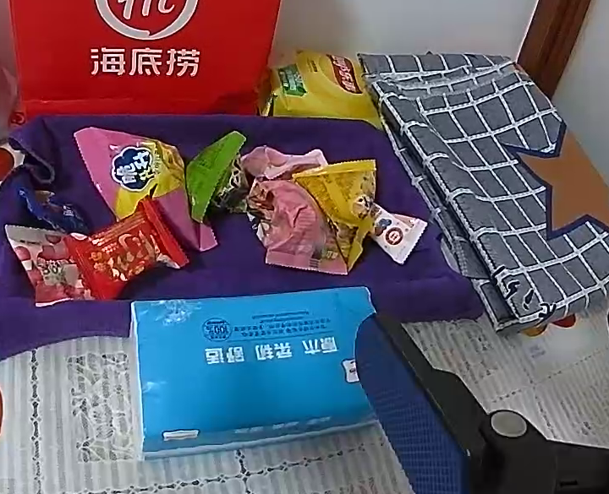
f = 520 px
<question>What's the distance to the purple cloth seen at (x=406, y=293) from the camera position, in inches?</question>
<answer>15</answer>
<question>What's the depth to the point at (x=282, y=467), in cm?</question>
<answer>31</answer>
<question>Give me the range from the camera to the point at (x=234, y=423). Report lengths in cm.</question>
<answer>27</answer>
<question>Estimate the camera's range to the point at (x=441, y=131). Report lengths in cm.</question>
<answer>55</answer>
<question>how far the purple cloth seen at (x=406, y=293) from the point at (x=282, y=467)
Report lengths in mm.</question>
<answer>155</answer>
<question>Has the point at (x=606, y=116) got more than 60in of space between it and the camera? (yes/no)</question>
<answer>no</answer>
